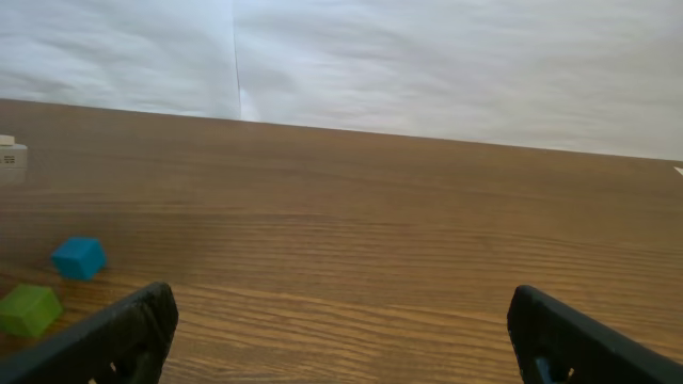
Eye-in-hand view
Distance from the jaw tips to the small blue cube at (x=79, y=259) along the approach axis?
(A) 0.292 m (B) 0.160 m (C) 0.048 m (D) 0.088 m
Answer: (B)
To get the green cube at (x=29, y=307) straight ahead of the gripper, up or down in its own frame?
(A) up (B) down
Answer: (B)
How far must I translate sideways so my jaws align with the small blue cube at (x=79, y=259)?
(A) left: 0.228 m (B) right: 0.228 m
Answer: (A)
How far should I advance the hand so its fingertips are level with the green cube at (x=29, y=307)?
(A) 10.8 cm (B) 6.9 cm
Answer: (A)
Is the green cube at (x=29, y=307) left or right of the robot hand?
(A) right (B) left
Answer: (B)
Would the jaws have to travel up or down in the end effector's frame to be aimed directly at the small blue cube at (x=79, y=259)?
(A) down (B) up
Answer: (A)
